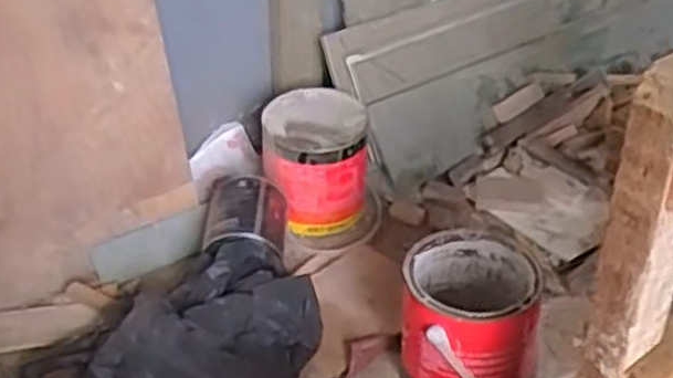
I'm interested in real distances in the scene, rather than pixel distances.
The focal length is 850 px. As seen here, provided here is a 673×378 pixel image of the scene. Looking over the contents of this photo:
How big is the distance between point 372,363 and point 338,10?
1.898 ft

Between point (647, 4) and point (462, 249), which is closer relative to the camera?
point (462, 249)

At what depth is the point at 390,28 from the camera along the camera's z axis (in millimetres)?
1335

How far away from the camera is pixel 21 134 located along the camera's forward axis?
102.2 cm

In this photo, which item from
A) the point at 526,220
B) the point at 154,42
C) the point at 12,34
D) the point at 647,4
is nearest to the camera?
the point at 12,34

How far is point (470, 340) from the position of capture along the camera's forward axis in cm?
89.0

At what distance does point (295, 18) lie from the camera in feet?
4.254

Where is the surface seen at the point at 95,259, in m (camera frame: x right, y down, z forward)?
(-0.326, 0.095, 1.139)

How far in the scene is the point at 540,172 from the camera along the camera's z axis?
4.324 ft

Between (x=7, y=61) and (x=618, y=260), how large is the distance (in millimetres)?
714

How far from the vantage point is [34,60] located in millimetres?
995

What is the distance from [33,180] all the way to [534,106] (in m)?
0.809

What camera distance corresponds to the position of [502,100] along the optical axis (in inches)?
55.09

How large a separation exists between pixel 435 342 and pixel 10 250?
56.6 centimetres

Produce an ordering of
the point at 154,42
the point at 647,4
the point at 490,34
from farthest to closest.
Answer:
the point at 647,4, the point at 490,34, the point at 154,42

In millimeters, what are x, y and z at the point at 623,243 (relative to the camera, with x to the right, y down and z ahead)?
(207, 39, 614)

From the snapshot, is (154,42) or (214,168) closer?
(154,42)

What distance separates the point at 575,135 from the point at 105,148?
75.5 centimetres

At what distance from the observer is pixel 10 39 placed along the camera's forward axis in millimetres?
965

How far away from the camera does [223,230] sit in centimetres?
106.5

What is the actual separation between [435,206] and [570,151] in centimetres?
26.6

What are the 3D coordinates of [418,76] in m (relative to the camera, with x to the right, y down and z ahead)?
(0.130, -0.179, 1.343)

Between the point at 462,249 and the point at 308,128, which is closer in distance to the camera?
the point at 462,249
